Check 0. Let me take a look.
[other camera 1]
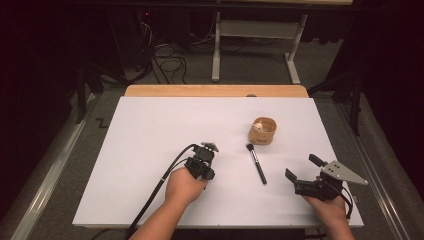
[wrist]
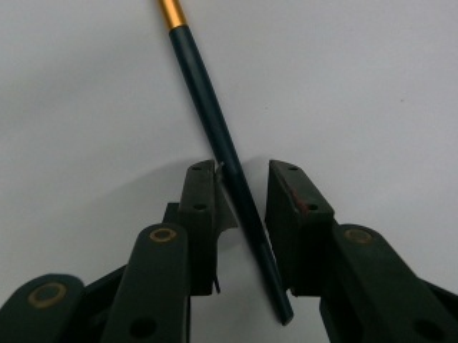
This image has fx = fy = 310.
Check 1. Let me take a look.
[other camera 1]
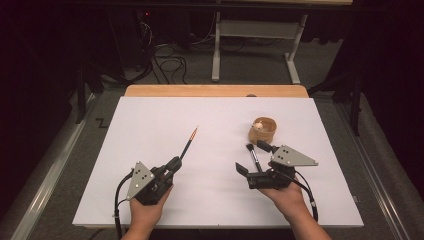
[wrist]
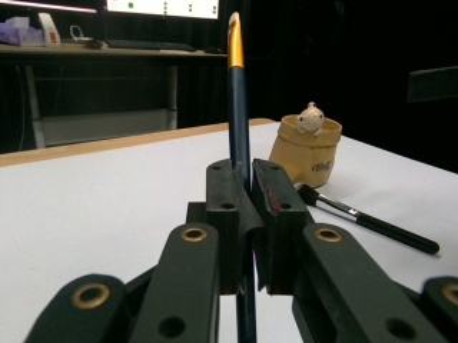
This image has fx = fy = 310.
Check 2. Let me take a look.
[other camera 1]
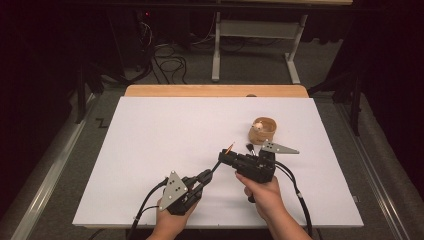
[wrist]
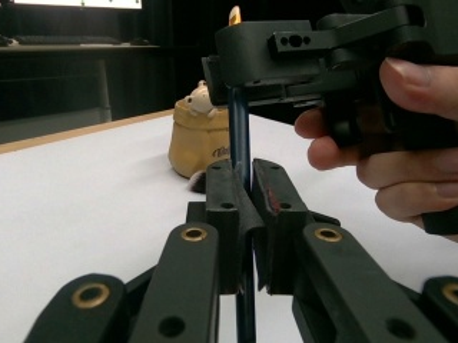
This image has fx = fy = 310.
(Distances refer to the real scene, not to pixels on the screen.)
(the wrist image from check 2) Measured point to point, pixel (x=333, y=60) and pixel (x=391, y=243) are 19.8 cm apart.
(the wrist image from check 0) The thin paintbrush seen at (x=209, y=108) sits 10.6 cm from the camera.
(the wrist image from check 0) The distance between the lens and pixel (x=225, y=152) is 10.1 cm.
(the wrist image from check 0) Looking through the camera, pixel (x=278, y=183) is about 8.6 cm away.
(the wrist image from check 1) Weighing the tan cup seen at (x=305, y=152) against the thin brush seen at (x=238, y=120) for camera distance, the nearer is the thin brush.
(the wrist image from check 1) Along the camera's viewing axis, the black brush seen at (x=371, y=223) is 32.5 cm out.
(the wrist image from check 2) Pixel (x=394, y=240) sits 27.2 cm from the camera.
